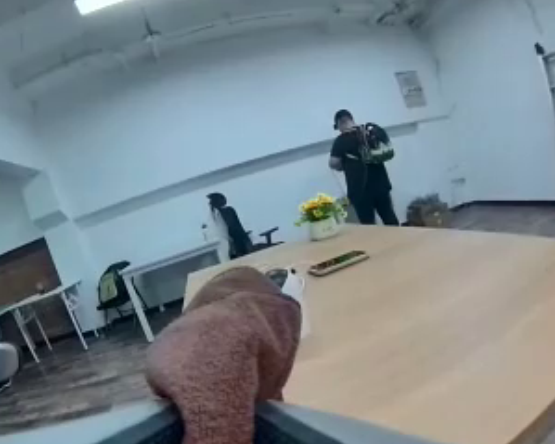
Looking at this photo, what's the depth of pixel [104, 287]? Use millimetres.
around 2644 millimetres

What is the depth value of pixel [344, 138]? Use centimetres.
around 289.7 centimetres

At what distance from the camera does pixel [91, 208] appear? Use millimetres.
around 2792 millimetres

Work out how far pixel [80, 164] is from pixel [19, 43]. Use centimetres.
around 148.3 centimetres

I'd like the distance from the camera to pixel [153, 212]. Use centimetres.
around 305.0 centimetres

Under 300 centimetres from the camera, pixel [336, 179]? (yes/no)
no

